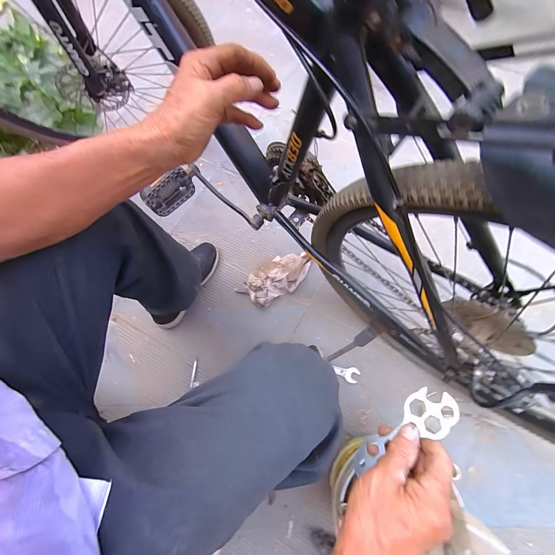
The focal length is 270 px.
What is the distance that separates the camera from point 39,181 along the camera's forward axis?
0.852 ft

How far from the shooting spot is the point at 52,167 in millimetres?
256

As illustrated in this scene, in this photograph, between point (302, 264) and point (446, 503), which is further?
point (302, 264)

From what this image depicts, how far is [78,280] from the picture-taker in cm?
36.0

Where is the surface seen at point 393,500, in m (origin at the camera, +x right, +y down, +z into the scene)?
(0.095, 0.183, 0.224)

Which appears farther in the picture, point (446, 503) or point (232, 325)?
point (232, 325)

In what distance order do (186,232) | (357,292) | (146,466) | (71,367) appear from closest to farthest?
(146,466)
(71,367)
(357,292)
(186,232)

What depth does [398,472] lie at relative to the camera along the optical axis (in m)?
0.242

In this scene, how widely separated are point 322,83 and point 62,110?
1.148m

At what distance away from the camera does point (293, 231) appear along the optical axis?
0.549 meters

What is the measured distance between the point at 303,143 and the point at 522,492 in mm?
863

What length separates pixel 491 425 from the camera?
0.647m

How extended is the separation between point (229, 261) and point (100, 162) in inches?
22.65

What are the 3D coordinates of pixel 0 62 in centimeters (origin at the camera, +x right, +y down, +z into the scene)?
(-96.5, -74.7, 94.7)

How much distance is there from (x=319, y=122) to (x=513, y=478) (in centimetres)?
85.1

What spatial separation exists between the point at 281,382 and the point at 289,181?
0.318m

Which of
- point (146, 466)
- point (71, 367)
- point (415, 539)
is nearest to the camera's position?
point (415, 539)

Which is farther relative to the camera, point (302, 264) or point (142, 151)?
point (302, 264)

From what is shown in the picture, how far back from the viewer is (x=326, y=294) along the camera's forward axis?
0.772 metres

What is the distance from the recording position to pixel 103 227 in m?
0.354

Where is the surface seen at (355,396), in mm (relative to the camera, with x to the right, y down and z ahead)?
(194, 297, 679)

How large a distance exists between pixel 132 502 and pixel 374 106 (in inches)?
15.07

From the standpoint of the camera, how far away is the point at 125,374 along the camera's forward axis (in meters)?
0.741
